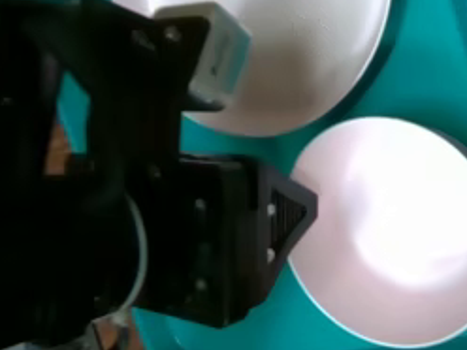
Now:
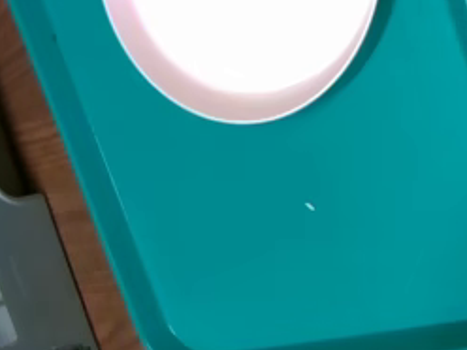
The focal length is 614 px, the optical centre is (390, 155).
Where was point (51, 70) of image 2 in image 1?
hidden
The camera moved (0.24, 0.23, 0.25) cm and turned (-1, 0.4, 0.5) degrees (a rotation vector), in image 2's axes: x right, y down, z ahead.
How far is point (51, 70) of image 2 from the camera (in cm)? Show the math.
In image 1: hidden, so can't triangulate
Depth ≈ 41.8 cm
